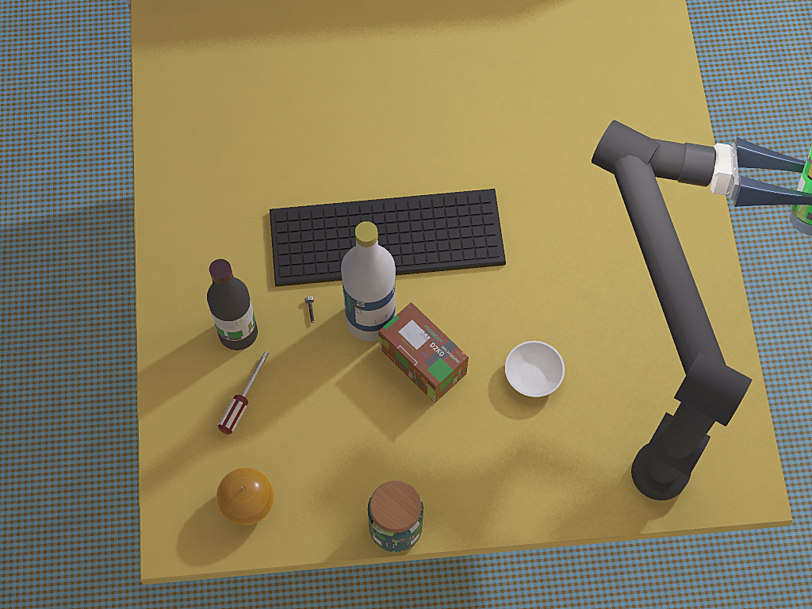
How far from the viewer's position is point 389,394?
207.0 centimetres

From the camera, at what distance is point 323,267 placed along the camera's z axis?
213.3cm

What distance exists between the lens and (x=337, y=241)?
7.066 ft

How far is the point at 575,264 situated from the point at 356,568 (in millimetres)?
869

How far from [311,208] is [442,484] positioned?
19.14 inches

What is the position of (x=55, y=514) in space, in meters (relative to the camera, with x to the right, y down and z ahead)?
(-0.693, 0.414, 2.737)

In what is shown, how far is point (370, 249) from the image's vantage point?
1.861m

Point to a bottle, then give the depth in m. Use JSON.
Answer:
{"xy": [231, 308], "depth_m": 1.960}

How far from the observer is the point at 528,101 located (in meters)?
2.271

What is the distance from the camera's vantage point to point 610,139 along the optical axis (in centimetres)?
177.2

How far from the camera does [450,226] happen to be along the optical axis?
216.2cm

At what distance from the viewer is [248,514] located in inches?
76.17

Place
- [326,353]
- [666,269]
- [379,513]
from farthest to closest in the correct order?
1. [326,353]
2. [379,513]
3. [666,269]

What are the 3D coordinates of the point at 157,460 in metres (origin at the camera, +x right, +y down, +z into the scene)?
(-0.364, 0.228, 2.028)

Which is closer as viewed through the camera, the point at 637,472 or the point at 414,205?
the point at 637,472

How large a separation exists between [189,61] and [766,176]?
4.512 ft

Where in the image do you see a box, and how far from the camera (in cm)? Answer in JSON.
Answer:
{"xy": [423, 352], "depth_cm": 201.9}

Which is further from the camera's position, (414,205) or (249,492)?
(414,205)

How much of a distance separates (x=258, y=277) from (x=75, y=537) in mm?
869
